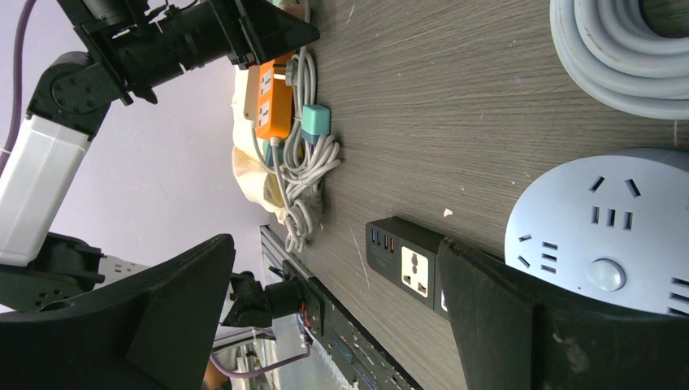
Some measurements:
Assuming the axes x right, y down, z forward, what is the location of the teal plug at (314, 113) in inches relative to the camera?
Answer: (-1.3, -4.3, 17.6)
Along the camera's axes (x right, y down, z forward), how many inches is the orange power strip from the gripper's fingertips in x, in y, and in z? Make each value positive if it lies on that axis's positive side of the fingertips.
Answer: (-3.5, -5.7, 13.4)
